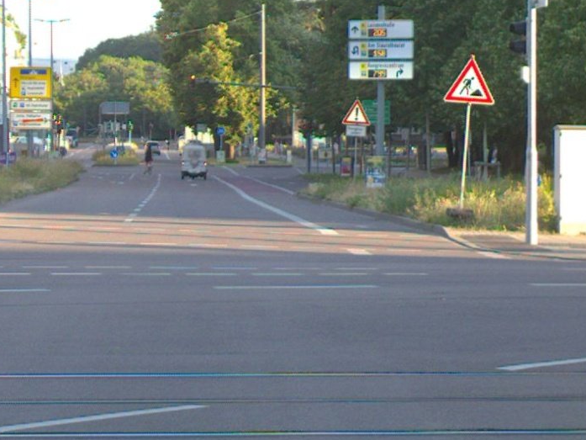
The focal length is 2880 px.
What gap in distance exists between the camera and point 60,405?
1480 cm

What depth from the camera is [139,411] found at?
47.1 feet

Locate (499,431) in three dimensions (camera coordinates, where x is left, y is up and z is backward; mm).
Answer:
(-959, -971, -13464)

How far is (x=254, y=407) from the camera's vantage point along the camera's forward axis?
1463 cm

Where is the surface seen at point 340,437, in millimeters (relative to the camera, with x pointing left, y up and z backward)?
(-216, -980, -13126)

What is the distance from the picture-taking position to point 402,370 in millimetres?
16868

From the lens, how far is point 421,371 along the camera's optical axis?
55.3 feet

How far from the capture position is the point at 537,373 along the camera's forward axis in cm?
1672

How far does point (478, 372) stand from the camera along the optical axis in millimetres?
16574

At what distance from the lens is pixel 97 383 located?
15.9 metres

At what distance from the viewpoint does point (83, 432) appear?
1335 centimetres
